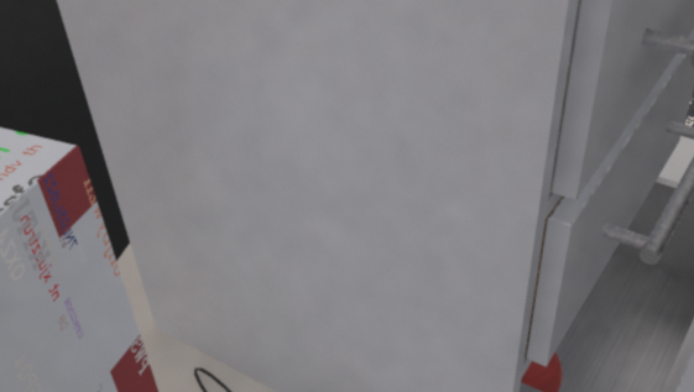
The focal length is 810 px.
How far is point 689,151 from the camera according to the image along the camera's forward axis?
0.84m

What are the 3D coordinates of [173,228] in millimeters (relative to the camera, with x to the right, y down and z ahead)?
(-122, 23, 569)

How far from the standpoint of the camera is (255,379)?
629 millimetres

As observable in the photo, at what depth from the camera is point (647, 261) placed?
17.69 inches

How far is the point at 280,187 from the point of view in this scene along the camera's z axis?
0.47m

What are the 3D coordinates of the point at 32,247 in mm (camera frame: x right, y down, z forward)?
(-141, 23, 363)

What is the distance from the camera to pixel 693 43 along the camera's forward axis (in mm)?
377

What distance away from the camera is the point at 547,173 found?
366 millimetres

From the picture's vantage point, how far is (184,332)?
2.140ft

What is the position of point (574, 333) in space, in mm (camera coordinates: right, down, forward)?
(180, 109, 634)

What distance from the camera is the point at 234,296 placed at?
1.887 ft

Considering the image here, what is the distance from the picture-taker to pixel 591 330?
635 mm
